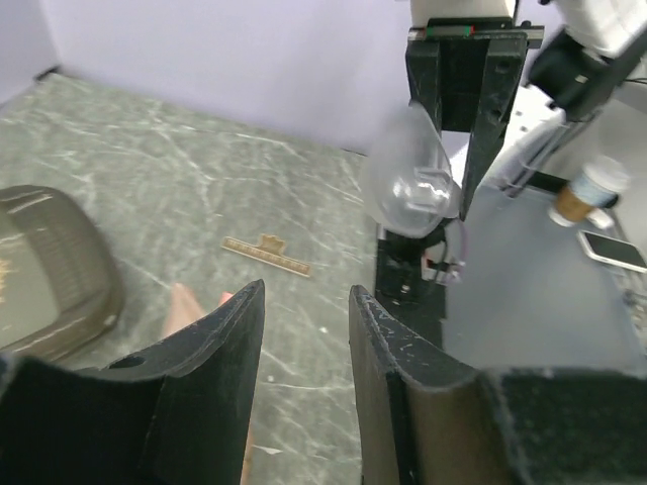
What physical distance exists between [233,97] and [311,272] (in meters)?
0.44

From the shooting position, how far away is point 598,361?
2.171 feet

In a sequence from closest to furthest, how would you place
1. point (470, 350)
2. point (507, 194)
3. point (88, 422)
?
point (88, 422)
point (470, 350)
point (507, 194)

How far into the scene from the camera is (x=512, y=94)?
243 mm

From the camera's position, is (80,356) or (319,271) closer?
(80,356)

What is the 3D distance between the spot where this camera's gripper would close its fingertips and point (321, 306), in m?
0.47

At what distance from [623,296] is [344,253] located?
0.57 m

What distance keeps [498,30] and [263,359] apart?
0.46 metres

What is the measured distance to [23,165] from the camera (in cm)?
64.6

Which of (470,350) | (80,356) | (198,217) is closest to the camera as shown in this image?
(80,356)

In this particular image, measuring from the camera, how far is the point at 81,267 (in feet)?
1.59

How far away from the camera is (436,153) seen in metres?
0.24

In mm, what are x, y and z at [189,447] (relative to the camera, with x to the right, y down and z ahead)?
(-23, 35, 68)

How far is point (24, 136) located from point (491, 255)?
873mm

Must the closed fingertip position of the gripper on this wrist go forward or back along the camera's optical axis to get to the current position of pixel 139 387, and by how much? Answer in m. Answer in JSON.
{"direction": "back", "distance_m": 0.100}

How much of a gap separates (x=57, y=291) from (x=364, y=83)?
0.62 meters

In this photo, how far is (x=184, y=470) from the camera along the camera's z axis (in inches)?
2.85

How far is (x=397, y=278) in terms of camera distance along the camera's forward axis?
2.173 feet

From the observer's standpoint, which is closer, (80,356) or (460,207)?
(460,207)

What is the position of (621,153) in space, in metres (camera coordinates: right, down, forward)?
(0.688, -0.212, 0.900)

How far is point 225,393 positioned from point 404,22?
0.74m

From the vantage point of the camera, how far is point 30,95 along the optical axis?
747 mm

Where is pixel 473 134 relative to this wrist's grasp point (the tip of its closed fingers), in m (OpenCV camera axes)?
(0.109, -0.092, 0.118)

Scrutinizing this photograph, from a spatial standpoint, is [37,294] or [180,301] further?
[37,294]

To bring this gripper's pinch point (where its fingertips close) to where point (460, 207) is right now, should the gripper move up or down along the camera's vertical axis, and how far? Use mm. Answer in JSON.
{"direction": "up", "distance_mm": 45}

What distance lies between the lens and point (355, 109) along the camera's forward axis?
81.9 cm

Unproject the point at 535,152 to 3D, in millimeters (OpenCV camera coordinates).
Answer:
(434, -189, 799)
